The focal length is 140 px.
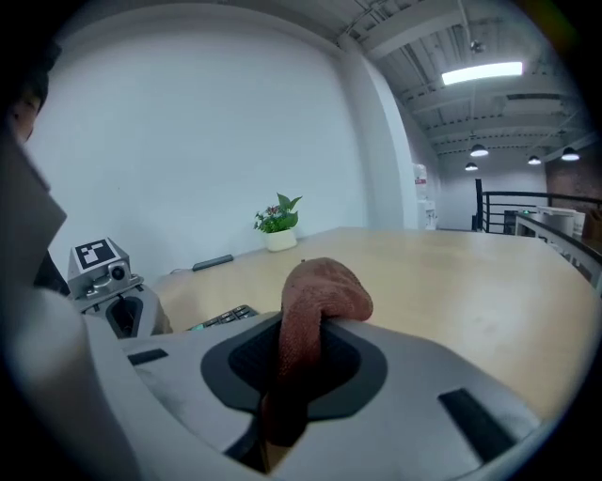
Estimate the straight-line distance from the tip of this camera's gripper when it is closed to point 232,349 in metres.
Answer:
0.061

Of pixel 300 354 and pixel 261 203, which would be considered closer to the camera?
pixel 300 354

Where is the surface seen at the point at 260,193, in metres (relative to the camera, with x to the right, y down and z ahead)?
(-0.195, -0.222, 0.653)

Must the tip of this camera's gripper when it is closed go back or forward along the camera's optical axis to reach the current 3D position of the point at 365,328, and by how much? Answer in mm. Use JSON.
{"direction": "back", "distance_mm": 40}

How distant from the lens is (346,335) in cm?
6.3

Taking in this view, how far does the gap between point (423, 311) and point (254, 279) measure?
0.341 metres

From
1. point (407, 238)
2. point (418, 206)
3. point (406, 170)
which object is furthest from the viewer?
point (418, 206)

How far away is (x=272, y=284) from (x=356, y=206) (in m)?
0.977

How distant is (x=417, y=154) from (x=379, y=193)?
258.2cm

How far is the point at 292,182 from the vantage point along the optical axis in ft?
2.433

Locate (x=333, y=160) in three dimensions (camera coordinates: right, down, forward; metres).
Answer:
(0.229, -0.547, 0.897)

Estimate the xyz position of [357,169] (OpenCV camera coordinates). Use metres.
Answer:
(0.471, -0.568, 1.047)

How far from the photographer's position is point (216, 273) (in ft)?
1.349

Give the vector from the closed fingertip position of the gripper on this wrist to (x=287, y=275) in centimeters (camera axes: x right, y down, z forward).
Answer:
(-2.5, 3.7, 22.8)

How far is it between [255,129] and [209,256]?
65.9 centimetres

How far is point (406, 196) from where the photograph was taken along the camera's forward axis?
1056 millimetres

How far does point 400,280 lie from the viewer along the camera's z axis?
0.738 ft

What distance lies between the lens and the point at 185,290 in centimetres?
30.6

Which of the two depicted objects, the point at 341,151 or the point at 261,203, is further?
the point at 341,151

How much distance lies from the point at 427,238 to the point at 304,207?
607 mm

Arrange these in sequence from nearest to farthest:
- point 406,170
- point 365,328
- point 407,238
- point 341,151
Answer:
point 365,328 < point 407,238 < point 341,151 < point 406,170

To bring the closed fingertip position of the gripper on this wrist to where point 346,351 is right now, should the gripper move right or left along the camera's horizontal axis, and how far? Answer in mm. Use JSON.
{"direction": "right", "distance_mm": 30}

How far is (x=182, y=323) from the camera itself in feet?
0.592

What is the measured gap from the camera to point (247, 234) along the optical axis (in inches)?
25.09

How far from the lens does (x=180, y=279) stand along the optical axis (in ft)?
1.285

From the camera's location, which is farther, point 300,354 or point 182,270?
point 182,270

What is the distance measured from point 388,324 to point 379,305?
0.038 metres
